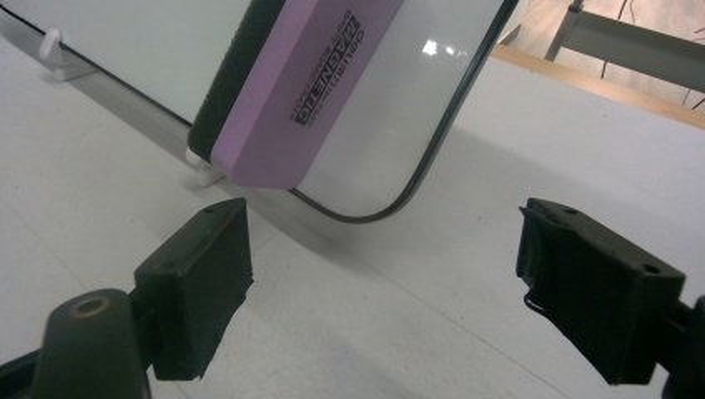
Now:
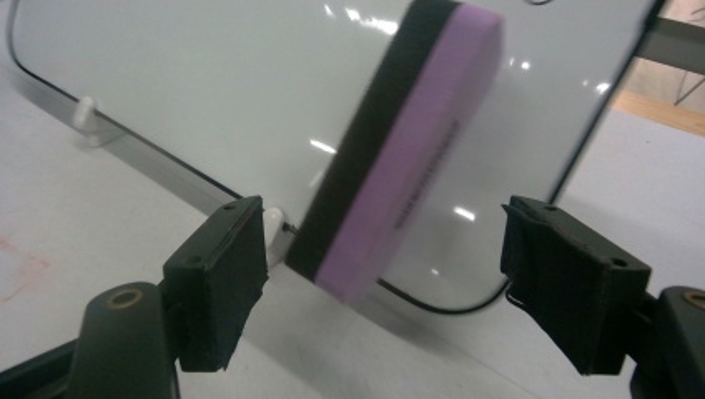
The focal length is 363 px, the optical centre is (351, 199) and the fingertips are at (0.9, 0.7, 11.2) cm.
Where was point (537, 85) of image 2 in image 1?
out of view
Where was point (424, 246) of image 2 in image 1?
[339, 157]
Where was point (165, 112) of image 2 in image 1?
[123, 41]
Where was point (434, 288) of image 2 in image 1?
[343, 196]
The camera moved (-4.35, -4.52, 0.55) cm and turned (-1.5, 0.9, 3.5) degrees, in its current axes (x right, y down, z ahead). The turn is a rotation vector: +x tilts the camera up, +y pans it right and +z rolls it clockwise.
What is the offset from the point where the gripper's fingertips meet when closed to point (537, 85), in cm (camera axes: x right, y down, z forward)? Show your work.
Match in image 1: out of view, so can't triangulate
Depth ≈ 14.4 cm
Right of the camera = (x − centre x) × depth / focal length = (537 − 351) × 14.4 / 363 = 7.4 cm
Down from the camera = (y − centre y) × depth / focal length = (85 − 199) × 14.4 / 363 = -4.5 cm
From the fingertips = (right, down, depth) − fingertips = (7.4, -4.5, 14.4) − (0.9, 0.7, 11.2) = (6.5, -5.2, 3.2) cm
Between the fingers? no
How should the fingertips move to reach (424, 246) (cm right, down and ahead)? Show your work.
Match in image 1: (339, 157)
Lens distortion: small
With the camera's turn undone = (339, 157) rotated by (1.5, -0.9, -3.5) degrees = (330, 148)
Disparity in y = 148 − 246 = -98 px
Pixels from centre = 148 − 199 = -51 px
Depth = (focal length × move down − pixels from centre × move ahead) / disparity = (363 × (-4.52) − (-51) × 0.55) / (-98) = (-1640.76 − (-28.05)) / (-98) = -1612.71 / (-98) = 16.5 cm
Right of the camera = (x − centre x) × depth / focal length = (424 − 351) × 16.5 / 363 = 3.3 cm
Down from the camera = (y − centre y) × depth / focal length = (246 − 199) × 16.5 / 363 = 2.1 cm
From the fingertips = (right, down, depth) − fingertips = (3.3, 2.1, 16.5) − (0.9, 0.7, 11.2) = (2.4, 1.4, 5.3) cm
Between the fingers? no
